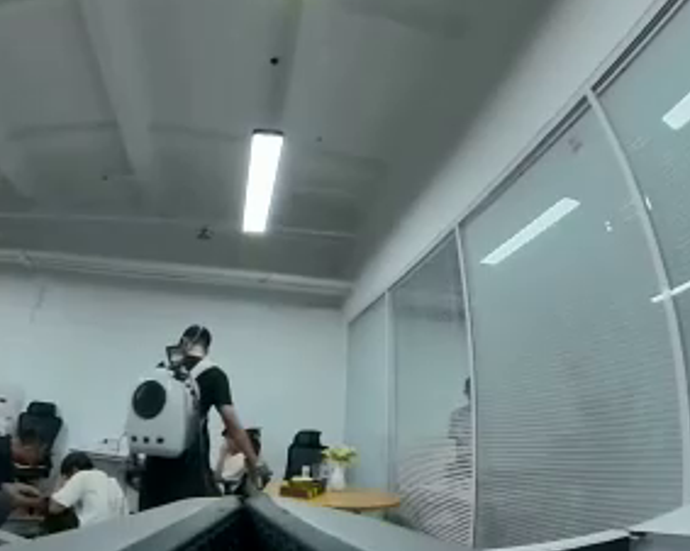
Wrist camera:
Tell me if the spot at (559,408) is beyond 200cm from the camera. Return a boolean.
false

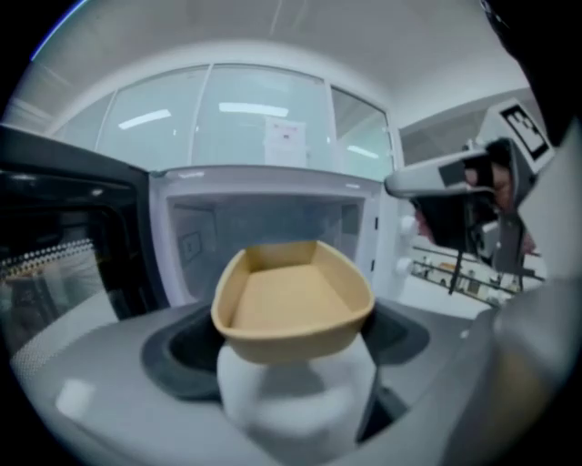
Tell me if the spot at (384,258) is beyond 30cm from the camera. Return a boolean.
false

